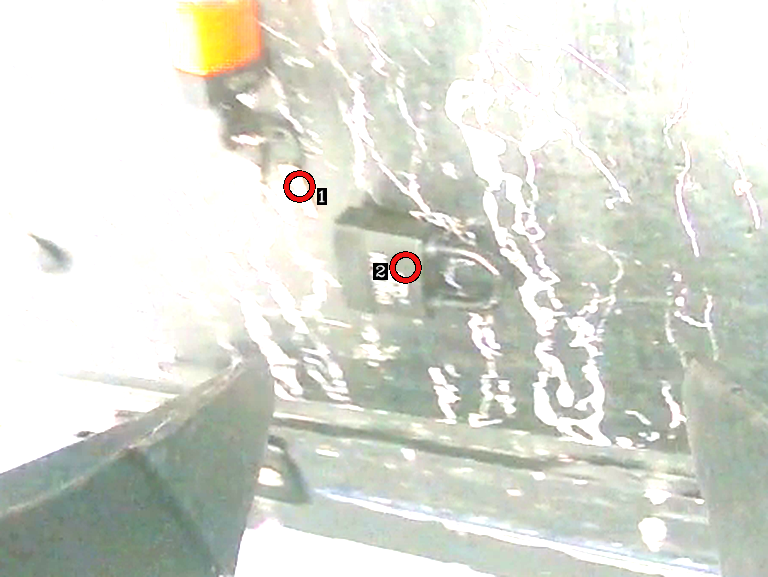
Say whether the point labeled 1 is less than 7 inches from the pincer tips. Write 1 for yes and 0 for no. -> 0
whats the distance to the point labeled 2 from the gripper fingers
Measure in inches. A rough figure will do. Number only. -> 9
